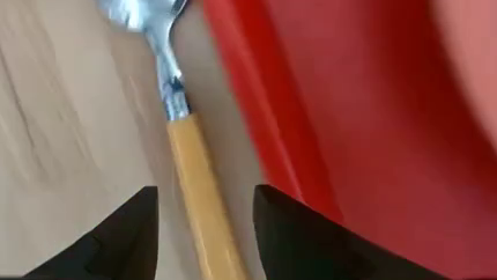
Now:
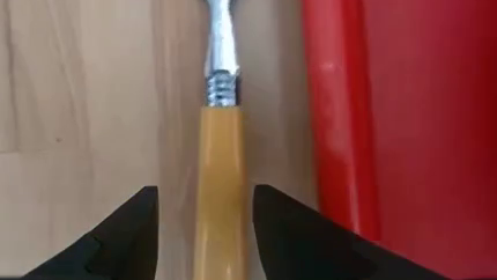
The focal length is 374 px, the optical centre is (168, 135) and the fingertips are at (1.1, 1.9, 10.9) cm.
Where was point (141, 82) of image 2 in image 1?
[122, 117]
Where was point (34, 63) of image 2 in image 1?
[41, 118]
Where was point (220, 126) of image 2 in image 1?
[183, 138]
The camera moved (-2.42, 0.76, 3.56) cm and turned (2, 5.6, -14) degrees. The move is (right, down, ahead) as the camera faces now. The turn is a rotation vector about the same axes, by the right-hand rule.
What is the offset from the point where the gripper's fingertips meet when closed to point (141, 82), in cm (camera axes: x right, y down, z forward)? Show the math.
In image 1: (122, 117)
Lens distortion: small
Corrected for the turn = (122, 117) rotated by (-2, -5.6, 14) degrees = (89, 115)
Disparity in x = 89 - 141 = -52 px
Pixels from centre = 89 - 168 = -79 px
Depth = (focal length * move right - pixels from centre * move ahead) / disparity = (374 * (-2.42) - (-79) * 3.56) / (-52) = (-905.08 - (-281.24)) / (-52) = -623.84 / (-52) = 12.0 cm
Right of the camera = (x - centre x) * depth / focal length = (141 - 168) * 12.0 / 374 = -0.9 cm
Down from the camera = (y - centre y) * depth / focal length = (82 - 135) * 12.0 / 374 = -1.7 cm
Offset = (right, down, depth) - fingertips = (-0.9, -1.7, 12.0) - (1.1, 1.9, 10.9) = (-2.0, -3.6, 1.1) cm
Is that point where the fingertips would close? no
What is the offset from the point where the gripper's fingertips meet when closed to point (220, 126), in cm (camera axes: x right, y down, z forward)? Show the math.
In image 1: (183, 138)
Lens distortion: small
Corrected for the turn = (183, 138) rotated by (-2, -5.6, 14) degrees = (144, 150)
Disparity in x = 144 - 220 = -76 px
Pixels from centre = 144 - 168 = -24 px
Depth = (focal length * move right - pixels from centre * move ahead) / disparity = (374 * (-2.42) - (-24) * 3.56) / (-76) = (-905.08 - (-85.44)) / (-76) = -819.64 / (-76) = 10.8 cm
Right of the camera = (x - centre x) * depth / focal length = (220 - 168) * 10.8 / 374 = 1.5 cm
Down from the camera = (y - centre y) * depth / focal length = (126 - 135) * 10.8 / 374 = -0.3 cm
Offset = (right, down, depth) - fingertips = (1.5, -0.3, 10.8) - (1.1, 1.9, 10.9) = (0.4, -2.2, -0.1) cm
Is that point where the fingertips would close? no
